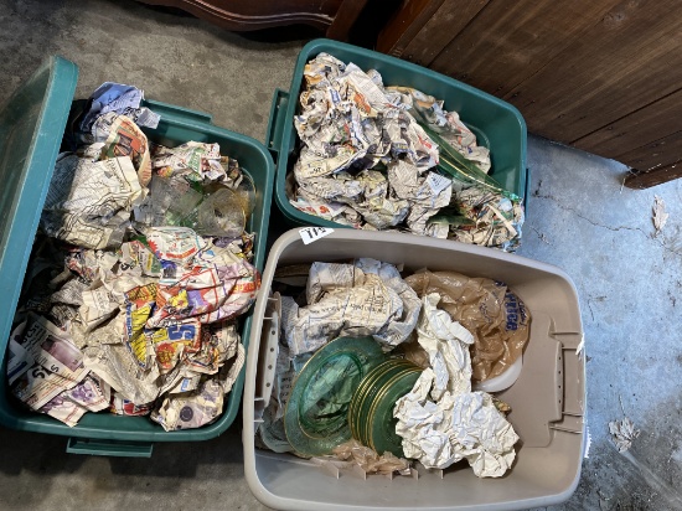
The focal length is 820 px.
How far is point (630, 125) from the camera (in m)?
1.94
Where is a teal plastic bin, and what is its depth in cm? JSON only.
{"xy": [397, 71], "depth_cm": 174.6}
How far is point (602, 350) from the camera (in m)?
2.12
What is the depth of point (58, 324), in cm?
147.8
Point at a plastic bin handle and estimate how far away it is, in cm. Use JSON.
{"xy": [109, 448], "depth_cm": 147.5}
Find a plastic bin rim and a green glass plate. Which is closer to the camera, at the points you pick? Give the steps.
Plastic bin rim: pixel (401, 62), depth ≈ 172.4 cm
Green glass plate: pixel (327, 395), depth ≈ 156.4 cm
Compare the depths: 156.4 < 172.4
Closer to the camera: green glass plate
